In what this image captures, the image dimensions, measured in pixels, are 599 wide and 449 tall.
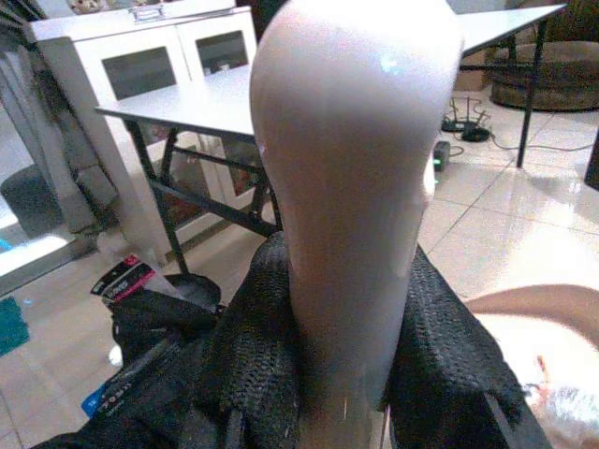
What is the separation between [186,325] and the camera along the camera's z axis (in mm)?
877

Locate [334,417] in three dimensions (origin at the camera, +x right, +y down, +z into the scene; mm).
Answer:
(6, 36, 71)

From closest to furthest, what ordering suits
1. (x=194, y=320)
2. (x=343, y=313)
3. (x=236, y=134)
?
(x=343, y=313) < (x=236, y=134) < (x=194, y=320)

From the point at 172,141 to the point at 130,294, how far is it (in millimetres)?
404

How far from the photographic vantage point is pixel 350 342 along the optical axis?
6.0 cm

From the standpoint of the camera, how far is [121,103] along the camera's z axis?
1.02 meters

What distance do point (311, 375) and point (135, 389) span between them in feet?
2.86

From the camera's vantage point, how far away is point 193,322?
0.88 meters

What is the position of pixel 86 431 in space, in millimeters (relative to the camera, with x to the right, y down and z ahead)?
(-415, 394, 730)

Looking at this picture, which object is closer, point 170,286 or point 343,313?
point 343,313

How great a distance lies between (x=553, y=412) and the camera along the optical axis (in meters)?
0.47

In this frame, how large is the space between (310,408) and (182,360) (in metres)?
0.85

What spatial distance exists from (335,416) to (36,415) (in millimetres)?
1318

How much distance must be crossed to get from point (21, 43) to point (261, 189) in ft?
3.87

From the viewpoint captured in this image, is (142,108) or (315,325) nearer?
(315,325)

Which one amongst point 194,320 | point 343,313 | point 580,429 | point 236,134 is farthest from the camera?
point 194,320

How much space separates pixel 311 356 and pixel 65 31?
54.08 inches

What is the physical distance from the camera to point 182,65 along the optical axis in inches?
53.52

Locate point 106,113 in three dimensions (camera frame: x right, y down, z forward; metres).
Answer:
(-0.498, -0.281, 0.962)

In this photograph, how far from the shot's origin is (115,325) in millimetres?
950

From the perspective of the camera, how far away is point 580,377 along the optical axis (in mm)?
497

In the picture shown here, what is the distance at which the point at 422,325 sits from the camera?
62mm
